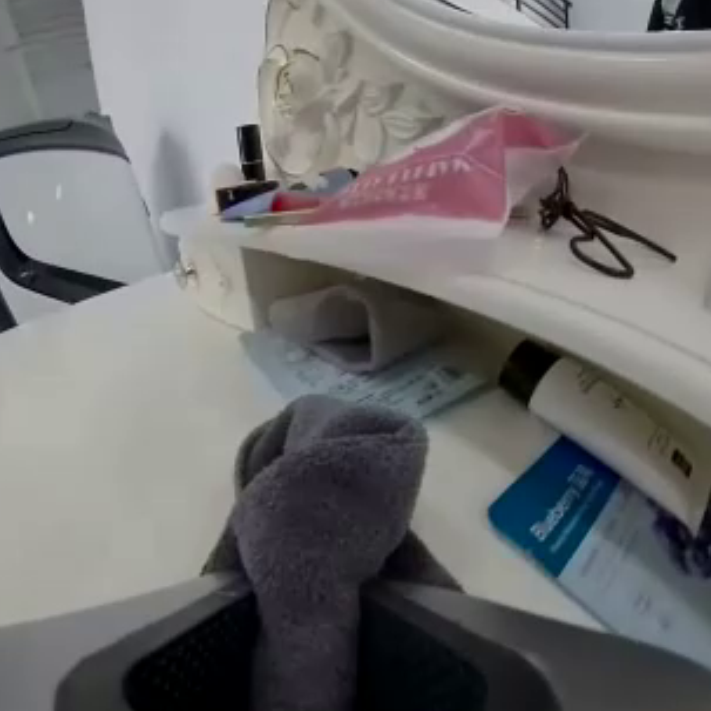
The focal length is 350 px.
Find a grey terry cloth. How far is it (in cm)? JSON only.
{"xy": [371, 322], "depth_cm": 17.5}
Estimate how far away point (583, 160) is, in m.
0.122
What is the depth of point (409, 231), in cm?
10.2
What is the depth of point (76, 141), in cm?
45.3
